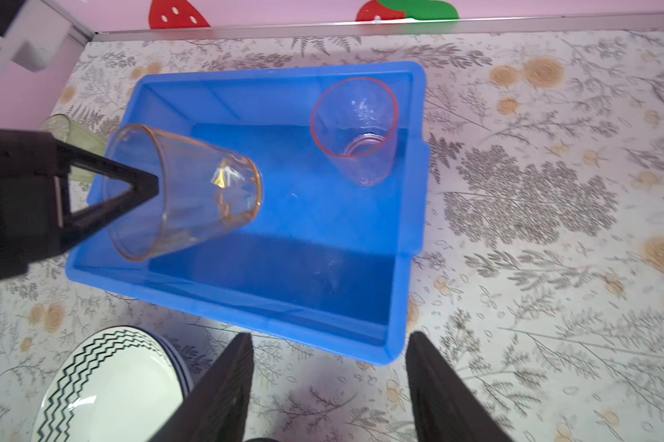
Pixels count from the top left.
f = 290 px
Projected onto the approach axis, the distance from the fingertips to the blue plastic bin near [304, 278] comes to 0.190 m.
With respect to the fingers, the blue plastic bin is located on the left.
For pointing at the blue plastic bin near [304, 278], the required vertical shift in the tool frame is down.
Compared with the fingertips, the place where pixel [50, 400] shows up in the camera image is lower.
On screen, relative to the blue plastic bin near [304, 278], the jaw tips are lower.
